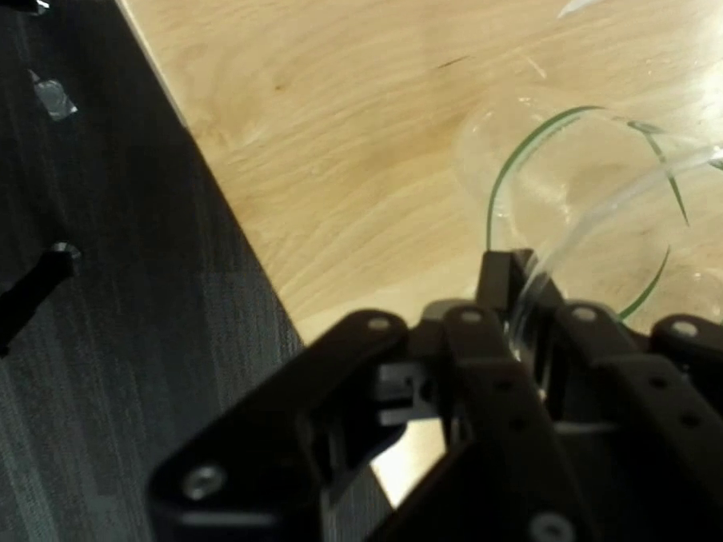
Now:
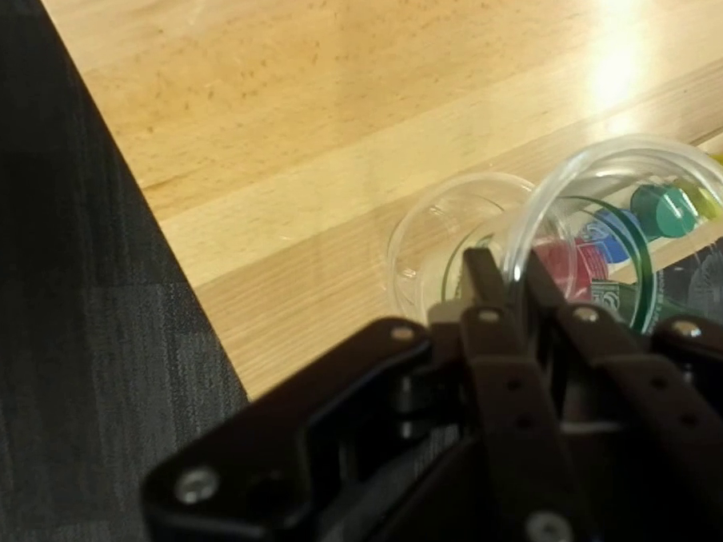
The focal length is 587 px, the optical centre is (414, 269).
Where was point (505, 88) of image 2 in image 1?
out of view
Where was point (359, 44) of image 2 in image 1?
hidden
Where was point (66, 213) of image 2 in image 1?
[185, 202]
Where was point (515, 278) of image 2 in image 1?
moved
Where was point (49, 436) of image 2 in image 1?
[174, 400]
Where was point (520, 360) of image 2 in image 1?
on the gripper
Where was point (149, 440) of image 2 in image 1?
hidden
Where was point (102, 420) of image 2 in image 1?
[221, 390]
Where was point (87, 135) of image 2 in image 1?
hidden
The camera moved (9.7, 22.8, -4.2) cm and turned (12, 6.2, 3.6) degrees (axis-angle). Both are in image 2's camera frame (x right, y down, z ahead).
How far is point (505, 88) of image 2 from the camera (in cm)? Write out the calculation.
In image 1: out of view, so can't triangulate
Estimated depth ≈ 37.1 cm
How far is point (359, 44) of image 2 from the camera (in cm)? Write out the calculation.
In image 1: hidden, so can't triangulate
Estimated depth ≈ 34.5 cm
